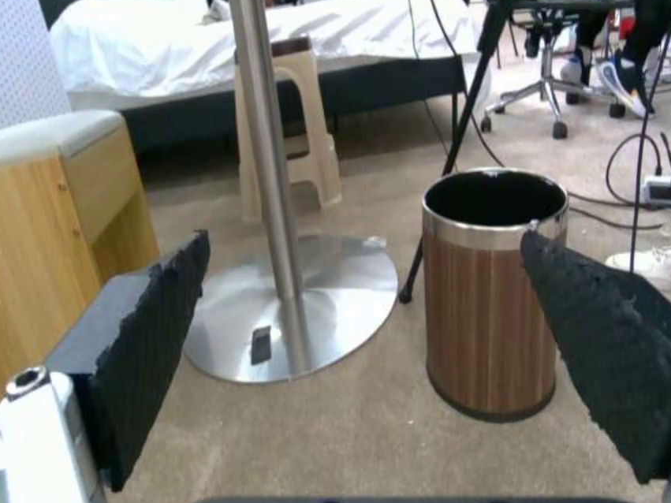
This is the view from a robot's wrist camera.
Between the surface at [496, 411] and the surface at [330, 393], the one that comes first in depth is the surface at [496, 411].
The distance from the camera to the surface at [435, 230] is 588 millimeters.
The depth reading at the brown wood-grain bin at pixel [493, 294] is 550 millimeters.
